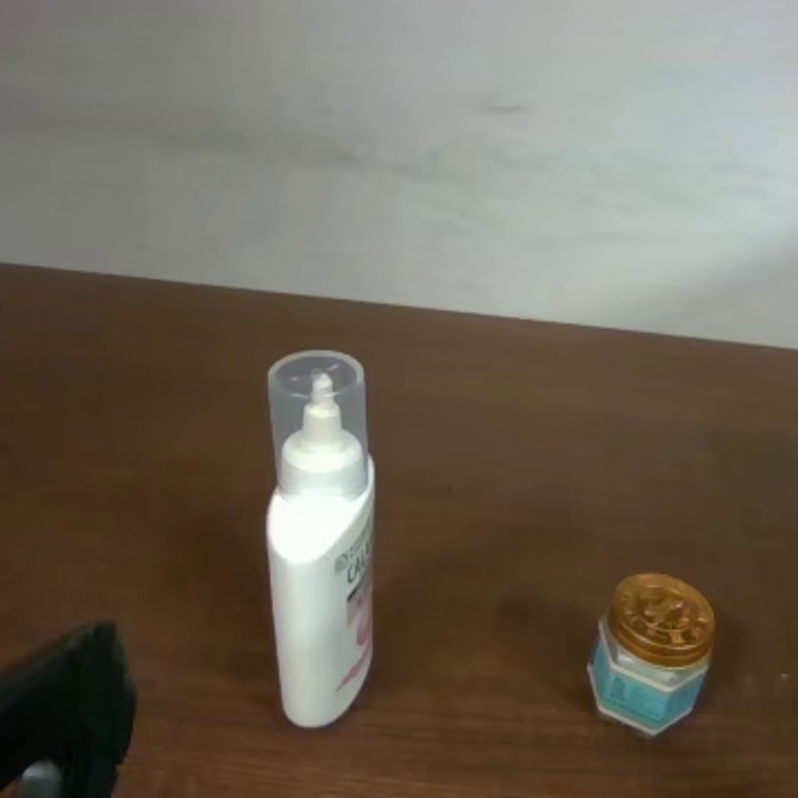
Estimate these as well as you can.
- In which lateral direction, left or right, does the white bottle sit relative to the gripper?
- left
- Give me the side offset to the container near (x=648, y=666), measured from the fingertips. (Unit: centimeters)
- 6.0 cm right
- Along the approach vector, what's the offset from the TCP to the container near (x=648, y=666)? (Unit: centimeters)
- 12.3 cm
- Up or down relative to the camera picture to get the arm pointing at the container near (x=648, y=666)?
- down
